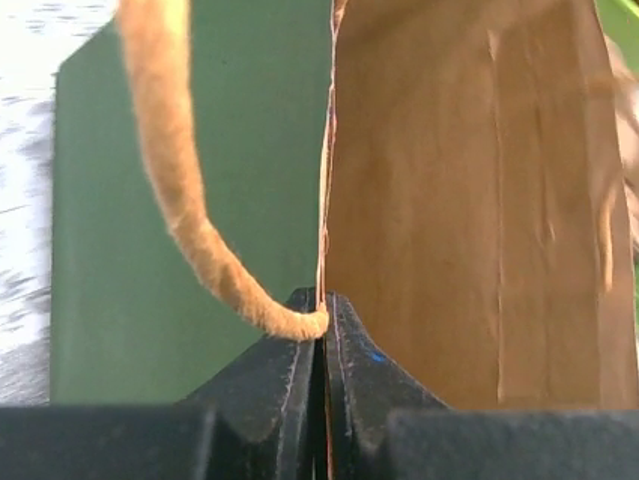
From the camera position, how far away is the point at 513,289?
0.231m

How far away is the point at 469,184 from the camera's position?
0.247 metres

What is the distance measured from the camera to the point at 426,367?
0.827 ft

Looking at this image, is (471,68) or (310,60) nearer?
(310,60)

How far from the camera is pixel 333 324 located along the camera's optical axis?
4.59 inches

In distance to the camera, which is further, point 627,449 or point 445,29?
point 445,29

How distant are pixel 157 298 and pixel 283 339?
14.4 centimetres

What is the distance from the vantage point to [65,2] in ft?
1.270

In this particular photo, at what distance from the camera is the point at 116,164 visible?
0.289 m

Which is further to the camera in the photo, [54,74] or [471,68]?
[54,74]

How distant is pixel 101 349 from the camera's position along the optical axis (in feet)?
0.906

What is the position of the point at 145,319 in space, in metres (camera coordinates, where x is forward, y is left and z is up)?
(0.243, 0.071, -0.033)

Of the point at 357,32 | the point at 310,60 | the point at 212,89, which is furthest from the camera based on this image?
the point at 357,32

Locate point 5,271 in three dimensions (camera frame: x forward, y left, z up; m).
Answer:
(0.357, 0.190, -0.019)

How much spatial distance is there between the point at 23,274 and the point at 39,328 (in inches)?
1.36

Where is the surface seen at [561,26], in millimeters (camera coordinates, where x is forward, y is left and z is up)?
(224, -93, 82)

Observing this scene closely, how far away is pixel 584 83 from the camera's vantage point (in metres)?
0.218

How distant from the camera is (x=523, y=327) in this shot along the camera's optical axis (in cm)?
22.6

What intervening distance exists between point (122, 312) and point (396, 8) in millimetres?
180

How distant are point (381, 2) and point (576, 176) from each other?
0.364ft

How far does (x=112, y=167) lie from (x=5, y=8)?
16.7cm

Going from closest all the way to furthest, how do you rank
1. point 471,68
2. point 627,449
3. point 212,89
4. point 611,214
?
1. point 627,449
2. point 212,89
3. point 611,214
4. point 471,68

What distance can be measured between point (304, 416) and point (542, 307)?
0.170m
